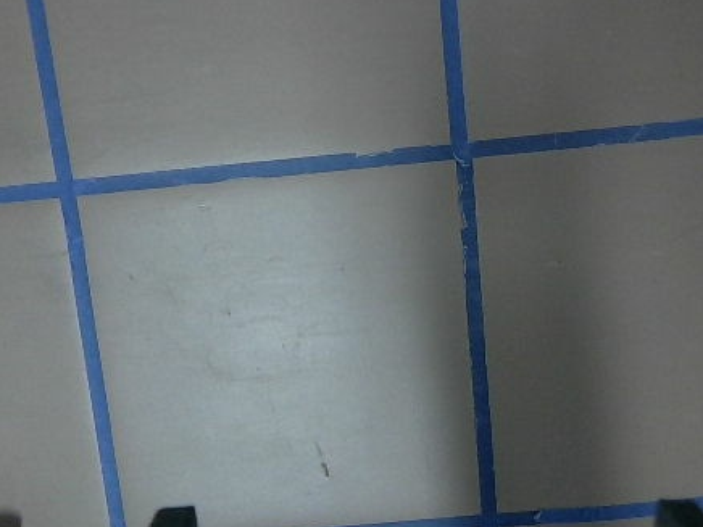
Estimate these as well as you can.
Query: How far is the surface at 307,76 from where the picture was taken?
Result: ~17.3 inches
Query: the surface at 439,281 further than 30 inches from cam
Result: No
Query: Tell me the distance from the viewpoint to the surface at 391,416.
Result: ~18.7 inches
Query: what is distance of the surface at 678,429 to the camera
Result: ~18.5 inches
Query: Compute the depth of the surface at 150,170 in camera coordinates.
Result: ~17.8 inches
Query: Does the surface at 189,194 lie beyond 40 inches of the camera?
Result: No
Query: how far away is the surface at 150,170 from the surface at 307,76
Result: ~4.3 inches
